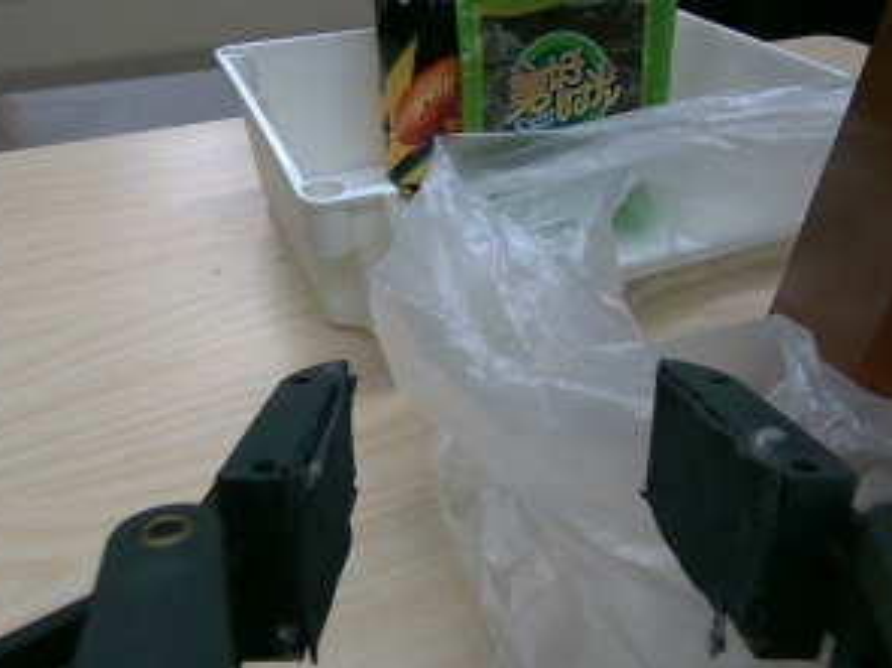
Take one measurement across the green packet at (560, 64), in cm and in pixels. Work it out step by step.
Real span ≈ 10.3 cm
Edge pixels: (464, 64), (669, 64)
Apparent span = 669 - 464 = 205 px
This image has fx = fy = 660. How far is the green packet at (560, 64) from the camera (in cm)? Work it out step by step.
Distance from the camera = focal length × real span / apparent span = 660 × 10.3 / 205 = 33.2 cm
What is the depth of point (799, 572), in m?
0.07
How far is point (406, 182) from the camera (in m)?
0.38
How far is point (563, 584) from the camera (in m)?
0.18
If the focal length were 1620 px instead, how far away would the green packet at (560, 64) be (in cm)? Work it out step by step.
Distance from the camera = focal length × real span / apparent span = 1620 × 10.3 / 205 = 81.4 cm
